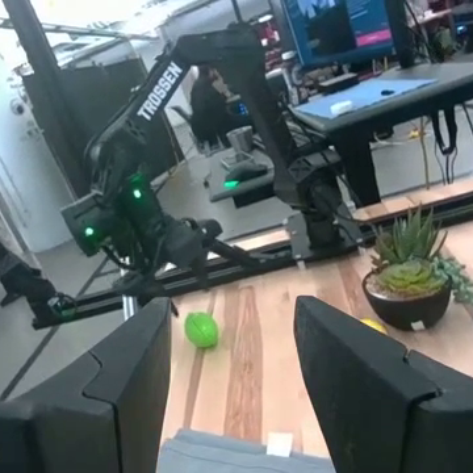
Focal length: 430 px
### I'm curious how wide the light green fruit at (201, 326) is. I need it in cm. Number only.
5.0

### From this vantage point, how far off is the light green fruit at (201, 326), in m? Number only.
0.642

